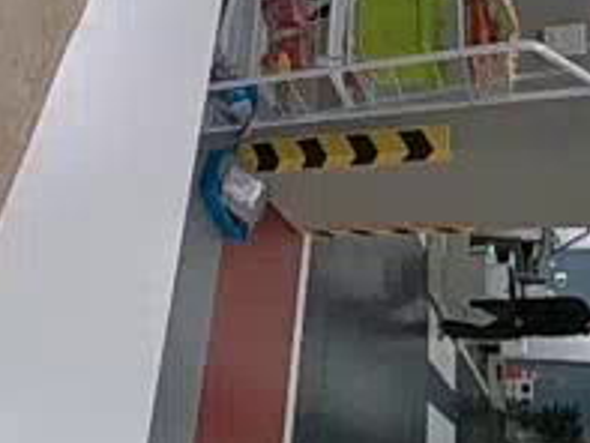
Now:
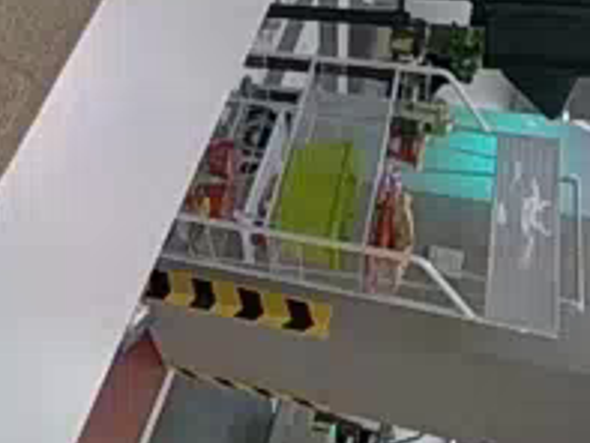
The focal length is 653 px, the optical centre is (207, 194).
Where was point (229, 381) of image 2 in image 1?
[366, 230]
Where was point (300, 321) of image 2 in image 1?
[420, 150]
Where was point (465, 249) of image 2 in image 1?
[586, 19]
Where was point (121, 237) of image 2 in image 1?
[147, 103]
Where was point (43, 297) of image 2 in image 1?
[67, 186]
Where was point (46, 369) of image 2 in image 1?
[101, 259]
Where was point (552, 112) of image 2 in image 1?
out of view
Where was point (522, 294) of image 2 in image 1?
out of view
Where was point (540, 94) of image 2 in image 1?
out of view
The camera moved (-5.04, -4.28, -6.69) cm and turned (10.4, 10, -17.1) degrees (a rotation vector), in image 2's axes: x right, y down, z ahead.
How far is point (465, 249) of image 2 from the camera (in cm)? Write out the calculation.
In image 1: (586, 19)
Lens distortion: small
Corrected for the turn = (586, 19) rotated by (-10.4, -10, 17.1) degrees = (457, 240)
Disparity in y = 240 - 249 = -9 px, too small to triangulate
Depth by eye ≈ 244.7 cm
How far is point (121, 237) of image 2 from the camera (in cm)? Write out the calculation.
In image 1: (147, 103)
Lens distortion: small
Corrected for the turn = (147, 103) rotated by (-10.4, -10, 17.1) degrees = (44, 189)
Disparity in x = 44 - 121 = -77 px
Pixels from centre = 44 - 207 = -163 px
Depth = (focal length × move right - pixels from centre × move ahead) / disparity = (653 × (-5.04) - (-163) × (-6.69)) / (-77) = (-3291.12 - 1090.47) / (-77) = -4381.59 / (-77) = 56.9 cm
